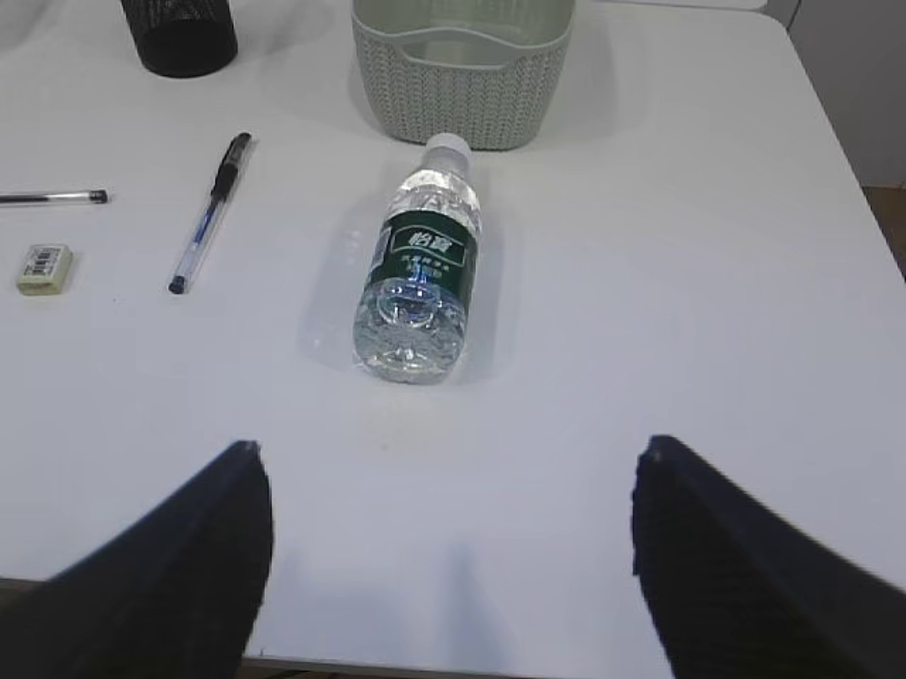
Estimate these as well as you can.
Prompt: Left or right: which way must the jaws travel to line up with the eraser?
Response: left

Prompt: How far ahead, along the approach direction, is the eraser from the gripper fingers in meters? Roughly is fine. Number only.
Response: 0.30

